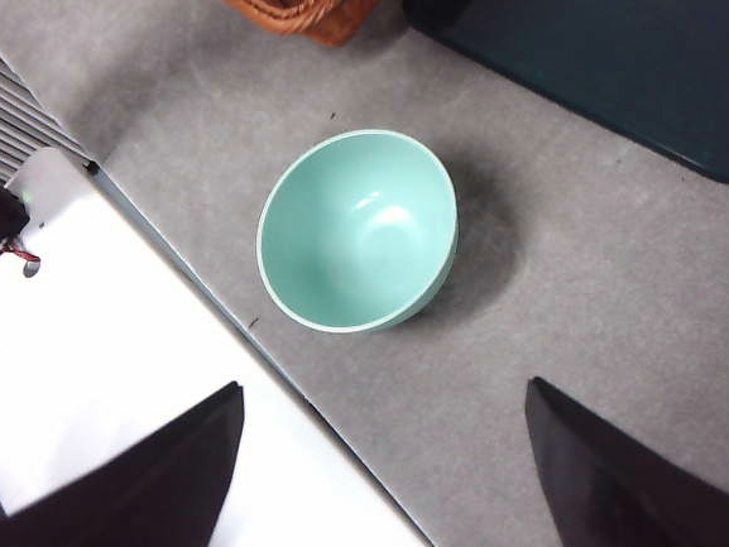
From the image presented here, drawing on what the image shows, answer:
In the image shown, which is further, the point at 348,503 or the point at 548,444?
the point at 348,503

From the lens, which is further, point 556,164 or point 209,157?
point 209,157

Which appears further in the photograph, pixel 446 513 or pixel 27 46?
pixel 27 46

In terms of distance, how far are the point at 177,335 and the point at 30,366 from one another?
0.459ft

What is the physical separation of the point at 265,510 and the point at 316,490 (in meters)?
0.035

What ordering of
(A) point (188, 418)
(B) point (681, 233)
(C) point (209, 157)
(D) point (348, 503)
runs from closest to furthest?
1. (A) point (188, 418)
2. (B) point (681, 233)
3. (D) point (348, 503)
4. (C) point (209, 157)

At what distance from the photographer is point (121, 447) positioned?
0.401m

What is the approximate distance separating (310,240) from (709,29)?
266mm

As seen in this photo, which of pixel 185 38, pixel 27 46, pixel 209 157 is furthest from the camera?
pixel 27 46

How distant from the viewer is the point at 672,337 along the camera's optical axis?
0.945 ft

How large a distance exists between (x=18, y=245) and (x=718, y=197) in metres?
0.529

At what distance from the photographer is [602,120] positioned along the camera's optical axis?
1.084ft

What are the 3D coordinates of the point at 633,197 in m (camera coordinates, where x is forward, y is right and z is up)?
(0.315, 0.151, 0.043)

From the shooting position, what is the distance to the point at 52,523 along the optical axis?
0.074 meters

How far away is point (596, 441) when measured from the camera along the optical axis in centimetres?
9.1

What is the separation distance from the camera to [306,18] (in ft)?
1.202

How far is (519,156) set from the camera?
0.350 metres

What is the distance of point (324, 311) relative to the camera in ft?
1.085

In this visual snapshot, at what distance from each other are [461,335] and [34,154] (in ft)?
1.446

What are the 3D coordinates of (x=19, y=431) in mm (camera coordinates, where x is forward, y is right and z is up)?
(444, -260, -119)

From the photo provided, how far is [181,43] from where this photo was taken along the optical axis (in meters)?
0.503

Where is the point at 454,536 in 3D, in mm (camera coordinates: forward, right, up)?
(302, 47, -138)

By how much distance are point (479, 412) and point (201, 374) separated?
0.191 metres
